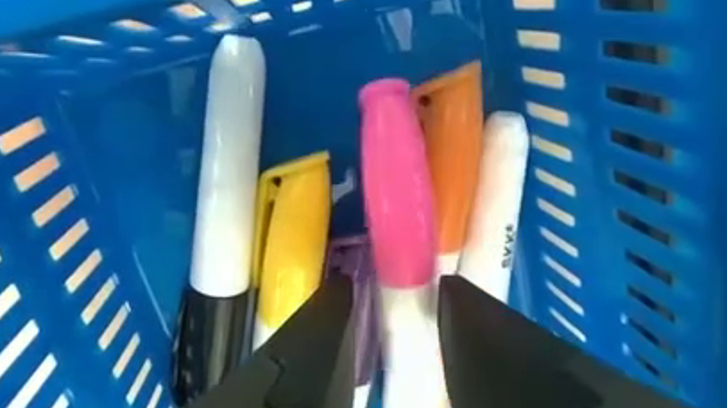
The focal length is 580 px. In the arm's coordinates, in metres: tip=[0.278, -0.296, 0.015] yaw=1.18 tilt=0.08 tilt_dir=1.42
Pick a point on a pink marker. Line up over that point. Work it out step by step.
Pink marker: pixel (391, 256)
Where the gripper would land: (395, 292)
Offset right in the picture ≈ -0.001 m
Offset up in the picture ≈ 0.007 m
Picture right, in the arm's axes = (cos(yaw), sin(yaw)) = (cos(1.18), sin(1.18)) = (0.381, 0.925)
Picture up, in the arm's axes = (-sin(yaw), cos(yaw)) = (-0.925, 0.381)
Move = offset right * picture right + offset up * picture up = -0.001 * (0.381, 0.925) + 0.007 * (-0.925, 0.381) = (-0.007, 0.002) m
Target = tip + move = (0.278, -0.296) + (-0.007, 0.002) = (0.271, -0.294) m
Length of the move = sqrt((-0.007)^2 + 0.002^2) = 0.007 m
Lined up before moving (within 0.02 m)? 0.007 < 0.02, so yes
